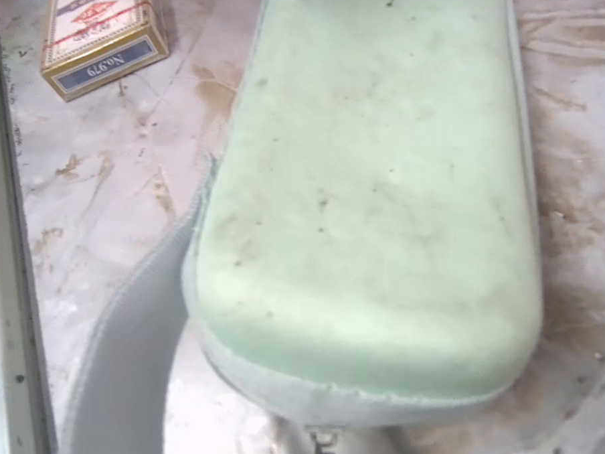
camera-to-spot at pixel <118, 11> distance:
23.2 centimeters
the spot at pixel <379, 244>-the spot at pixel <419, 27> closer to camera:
the spot at pixel <379, 244>
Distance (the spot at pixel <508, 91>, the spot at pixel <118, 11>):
19.9 centimeters
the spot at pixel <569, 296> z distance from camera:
12.4 centimeters
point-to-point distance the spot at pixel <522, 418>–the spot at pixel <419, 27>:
10.5 centimeters
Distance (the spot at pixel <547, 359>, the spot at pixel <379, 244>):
6.2 centimeters
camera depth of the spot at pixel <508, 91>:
12.1 centimeters
